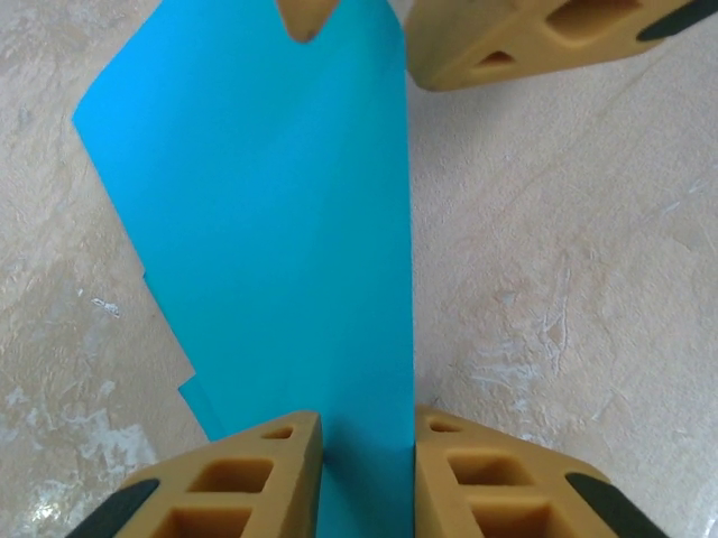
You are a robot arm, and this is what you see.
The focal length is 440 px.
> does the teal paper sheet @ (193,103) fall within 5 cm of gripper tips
no
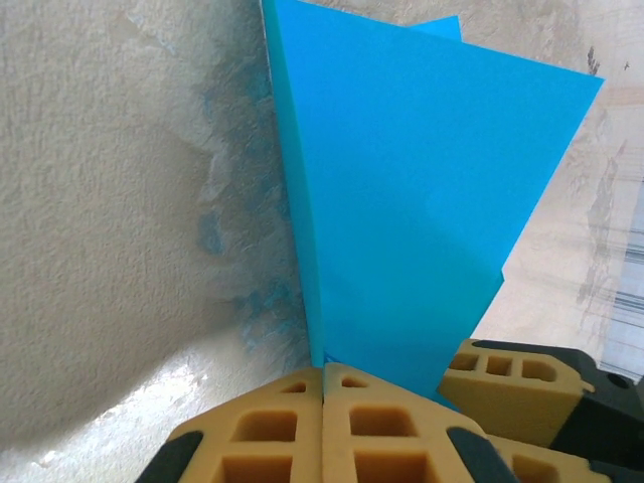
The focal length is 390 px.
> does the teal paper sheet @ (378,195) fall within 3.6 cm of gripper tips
no
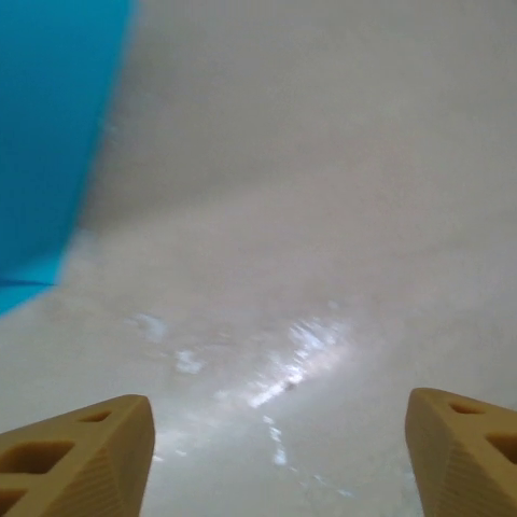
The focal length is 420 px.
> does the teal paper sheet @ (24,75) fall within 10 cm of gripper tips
no
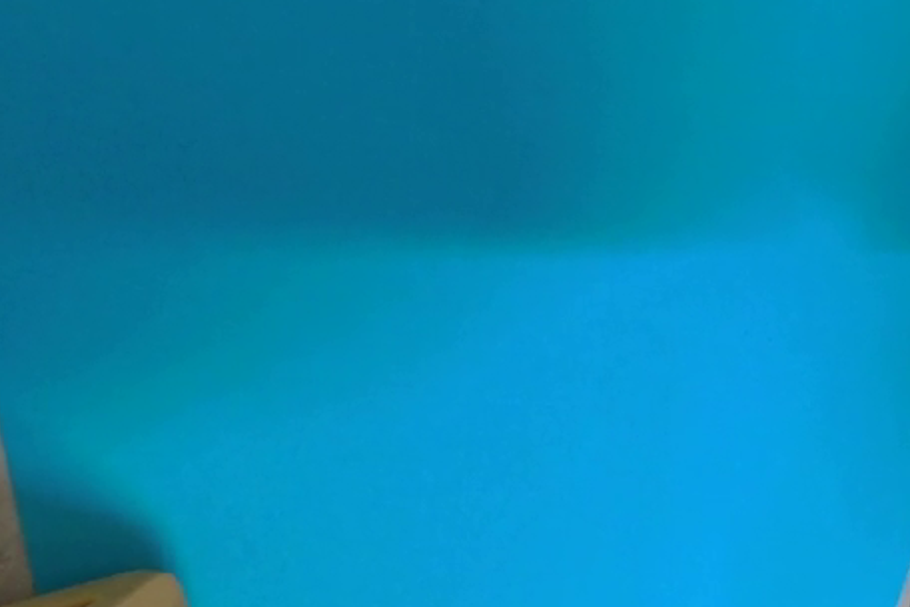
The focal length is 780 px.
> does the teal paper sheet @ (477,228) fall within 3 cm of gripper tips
no
